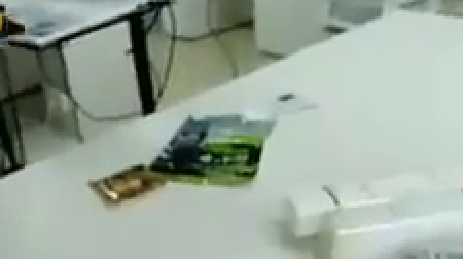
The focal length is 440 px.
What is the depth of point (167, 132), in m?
0.53
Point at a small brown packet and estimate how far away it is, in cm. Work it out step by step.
Pixel: (136, 181)
Opposite edges: (99, 195), (155, 174)
Apparent size = sqrt((155 - 99)**2 + (195 - 174)**2) = 60 px
Actual size ~ 6.1 cm
Depth = focal length * actual size / apparent size = 440 * 6.1 / 60 = 44.7 cm
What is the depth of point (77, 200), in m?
0.41
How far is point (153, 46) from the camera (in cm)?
387.2
